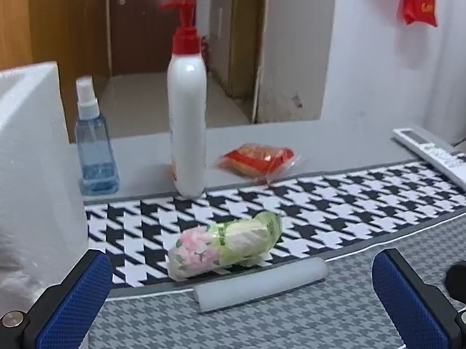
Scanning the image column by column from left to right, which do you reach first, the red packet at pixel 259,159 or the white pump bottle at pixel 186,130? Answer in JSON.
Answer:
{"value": "the white pump bottle"}
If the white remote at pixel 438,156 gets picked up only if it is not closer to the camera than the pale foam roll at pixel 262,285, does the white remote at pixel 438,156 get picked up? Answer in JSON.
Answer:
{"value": "yes"}
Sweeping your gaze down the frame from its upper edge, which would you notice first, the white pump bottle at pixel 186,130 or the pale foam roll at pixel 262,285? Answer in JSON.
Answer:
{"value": "the white pump bottle"}
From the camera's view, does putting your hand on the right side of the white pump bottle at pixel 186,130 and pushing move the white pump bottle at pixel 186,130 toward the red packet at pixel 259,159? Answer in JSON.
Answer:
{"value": "no"}
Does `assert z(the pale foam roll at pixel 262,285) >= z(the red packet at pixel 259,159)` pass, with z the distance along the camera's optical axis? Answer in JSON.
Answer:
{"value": "no"}
